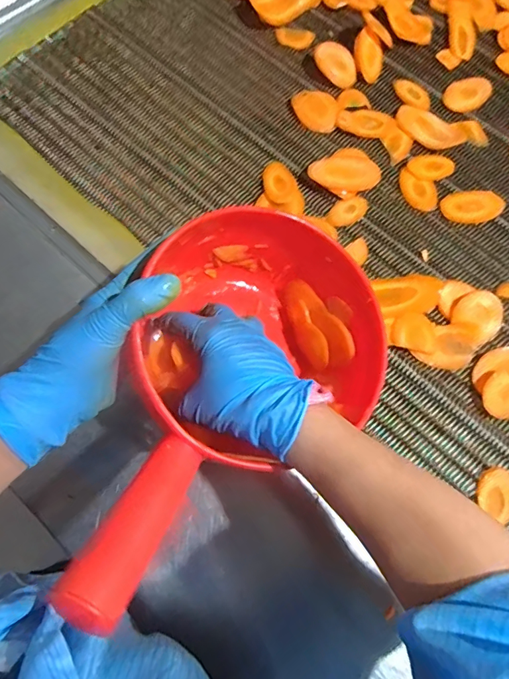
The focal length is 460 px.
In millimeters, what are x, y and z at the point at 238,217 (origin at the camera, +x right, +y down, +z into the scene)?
(-13, -96, 363)

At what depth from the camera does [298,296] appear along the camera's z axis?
436mm

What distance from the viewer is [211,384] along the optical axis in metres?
0.312

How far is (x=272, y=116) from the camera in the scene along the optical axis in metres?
0.608

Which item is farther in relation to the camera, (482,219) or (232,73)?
(232,73)

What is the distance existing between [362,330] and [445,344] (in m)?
0.173

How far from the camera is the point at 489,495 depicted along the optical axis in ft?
1.524

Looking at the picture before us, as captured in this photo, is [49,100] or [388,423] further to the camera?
[49,100]

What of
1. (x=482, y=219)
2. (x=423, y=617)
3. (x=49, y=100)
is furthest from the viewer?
(x=49, y=100)

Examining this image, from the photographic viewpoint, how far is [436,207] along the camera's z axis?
0.567 meters

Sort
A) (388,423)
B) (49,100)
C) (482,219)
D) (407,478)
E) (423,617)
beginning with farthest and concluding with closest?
(49,100) > (482,219) > (388,423) > (407,478) > (423,617)

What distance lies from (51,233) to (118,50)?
0.312m

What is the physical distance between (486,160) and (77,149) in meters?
0.524

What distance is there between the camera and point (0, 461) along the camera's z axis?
1.032 ft

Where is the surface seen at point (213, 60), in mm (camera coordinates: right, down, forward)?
(-56, -381, 631)

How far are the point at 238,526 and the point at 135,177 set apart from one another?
42.8cm

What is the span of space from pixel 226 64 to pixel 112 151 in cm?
20.1

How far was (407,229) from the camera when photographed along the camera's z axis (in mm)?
558

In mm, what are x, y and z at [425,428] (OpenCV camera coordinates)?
(182, 95, 491)

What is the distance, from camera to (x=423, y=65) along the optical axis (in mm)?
641

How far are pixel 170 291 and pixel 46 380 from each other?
100 mm

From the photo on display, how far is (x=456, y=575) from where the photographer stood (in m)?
0.227

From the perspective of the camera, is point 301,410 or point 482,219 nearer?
point 301,410
